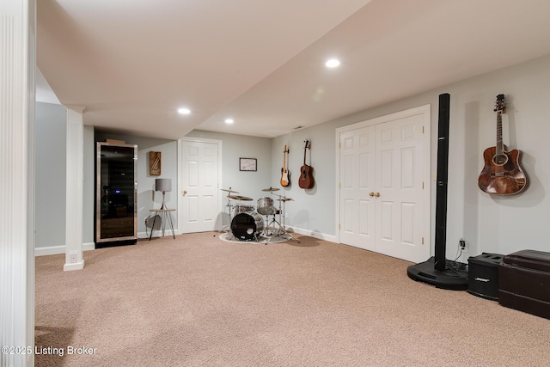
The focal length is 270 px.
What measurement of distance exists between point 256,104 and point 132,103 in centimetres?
172

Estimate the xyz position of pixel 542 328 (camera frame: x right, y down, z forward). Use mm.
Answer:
(2037, 1105, 2072)

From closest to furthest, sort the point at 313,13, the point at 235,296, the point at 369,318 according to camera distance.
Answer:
1. the point at 313,13
2. the point at 369,318
3. the point at 235,296

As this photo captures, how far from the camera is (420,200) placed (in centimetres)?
372

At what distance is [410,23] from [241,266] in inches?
124

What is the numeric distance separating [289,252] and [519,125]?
10.8 feet

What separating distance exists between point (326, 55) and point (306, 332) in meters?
2.42

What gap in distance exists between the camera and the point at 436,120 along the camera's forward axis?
3545mm

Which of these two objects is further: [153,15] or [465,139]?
[465,139]

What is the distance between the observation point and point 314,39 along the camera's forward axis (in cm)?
184

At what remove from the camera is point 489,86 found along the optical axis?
3.05m

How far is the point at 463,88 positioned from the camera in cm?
327

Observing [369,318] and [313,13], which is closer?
[313,13]

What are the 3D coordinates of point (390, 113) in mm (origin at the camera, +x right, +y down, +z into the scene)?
(1753, -1068, 4129)

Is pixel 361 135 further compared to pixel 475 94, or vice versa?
pixel 361 135

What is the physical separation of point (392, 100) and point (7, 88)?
4.16m

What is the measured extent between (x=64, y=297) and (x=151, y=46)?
8.04ft

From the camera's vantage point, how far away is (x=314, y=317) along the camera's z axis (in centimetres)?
222

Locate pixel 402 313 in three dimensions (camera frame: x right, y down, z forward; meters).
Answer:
(1.08, 1.10, 2.31)

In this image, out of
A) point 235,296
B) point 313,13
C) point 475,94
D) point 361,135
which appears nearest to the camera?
point 313,13

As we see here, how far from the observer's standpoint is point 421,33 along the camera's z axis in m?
2.24

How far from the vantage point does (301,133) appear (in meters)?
6.05

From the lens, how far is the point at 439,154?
10.0 ft
